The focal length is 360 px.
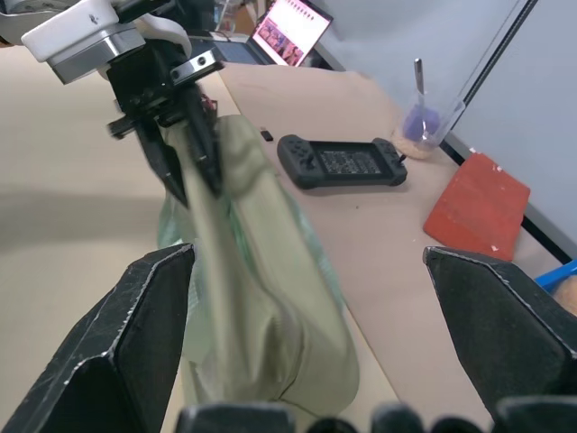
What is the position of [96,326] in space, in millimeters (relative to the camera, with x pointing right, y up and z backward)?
(-33, -19, -62)

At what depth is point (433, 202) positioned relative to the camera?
23.02 inches

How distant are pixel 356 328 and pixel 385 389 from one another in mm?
63

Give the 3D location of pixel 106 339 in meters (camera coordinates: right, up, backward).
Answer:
(-0.030, -0.021, -0.059)

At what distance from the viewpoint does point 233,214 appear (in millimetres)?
239

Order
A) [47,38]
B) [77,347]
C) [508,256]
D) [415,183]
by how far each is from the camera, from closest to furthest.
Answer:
[77,347] → [47,38] → [508,256] → [415,183]

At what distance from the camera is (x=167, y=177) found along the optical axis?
252 mm

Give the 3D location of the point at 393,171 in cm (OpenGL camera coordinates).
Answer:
(16.7, 6.9, -55.6)

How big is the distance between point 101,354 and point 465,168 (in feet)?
2.159

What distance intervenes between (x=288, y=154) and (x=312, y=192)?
64 mm

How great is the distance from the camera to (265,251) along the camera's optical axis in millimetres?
221

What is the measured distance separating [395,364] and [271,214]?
0.754 feet

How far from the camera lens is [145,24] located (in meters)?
0.211

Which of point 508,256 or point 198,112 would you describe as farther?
point 508,256

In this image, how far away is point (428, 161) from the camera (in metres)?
0.677

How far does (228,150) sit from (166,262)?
0.179 meters

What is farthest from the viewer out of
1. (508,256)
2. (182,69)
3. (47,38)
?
(508,256)

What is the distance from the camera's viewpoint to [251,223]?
23.2 cm

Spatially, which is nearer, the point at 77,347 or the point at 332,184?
the point at 77,347

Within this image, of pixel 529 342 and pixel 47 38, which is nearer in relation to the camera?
pixel 529 342

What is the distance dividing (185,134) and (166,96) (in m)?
0.028

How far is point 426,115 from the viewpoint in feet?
2.080

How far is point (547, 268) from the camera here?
0.544m
